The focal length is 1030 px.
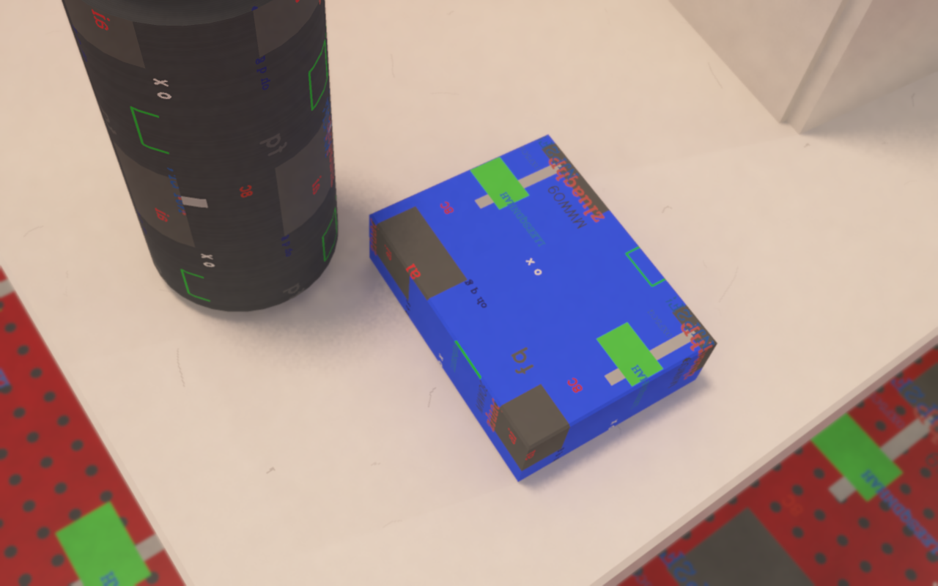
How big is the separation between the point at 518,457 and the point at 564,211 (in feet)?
0.269

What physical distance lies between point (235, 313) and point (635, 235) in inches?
5.48

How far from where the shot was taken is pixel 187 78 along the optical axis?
234 millimetres

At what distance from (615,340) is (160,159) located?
0.139 meters

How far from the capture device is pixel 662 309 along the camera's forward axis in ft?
1.029

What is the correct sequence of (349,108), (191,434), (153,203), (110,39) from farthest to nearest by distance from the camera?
(349,108) → (191,434) → (153,203) → (110,39)

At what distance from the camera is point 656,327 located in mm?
310

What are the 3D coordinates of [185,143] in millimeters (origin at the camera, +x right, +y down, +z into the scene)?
(-70, -37, 253)

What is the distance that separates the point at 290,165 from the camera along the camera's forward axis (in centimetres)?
27.5

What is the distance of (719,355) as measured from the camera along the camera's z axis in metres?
0.337

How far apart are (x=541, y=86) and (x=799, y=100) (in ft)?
0.314

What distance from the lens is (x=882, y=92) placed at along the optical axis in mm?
400

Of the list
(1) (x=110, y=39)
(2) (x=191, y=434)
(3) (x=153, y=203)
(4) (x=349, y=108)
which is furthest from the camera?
(4) (x=349, y=108)

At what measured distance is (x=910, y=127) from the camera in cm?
39.6

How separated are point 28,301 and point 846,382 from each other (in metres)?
0.265

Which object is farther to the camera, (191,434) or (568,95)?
(568,95)

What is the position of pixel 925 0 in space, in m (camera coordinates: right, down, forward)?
(0.156, -0.100, 0.353)

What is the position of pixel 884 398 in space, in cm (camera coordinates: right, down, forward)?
(42.4, 10.8, 105.1)

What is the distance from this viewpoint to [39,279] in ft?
1.092

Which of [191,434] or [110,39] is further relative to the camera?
[191,434]

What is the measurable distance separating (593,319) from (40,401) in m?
0.810

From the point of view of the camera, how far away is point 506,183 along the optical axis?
1.095 feet
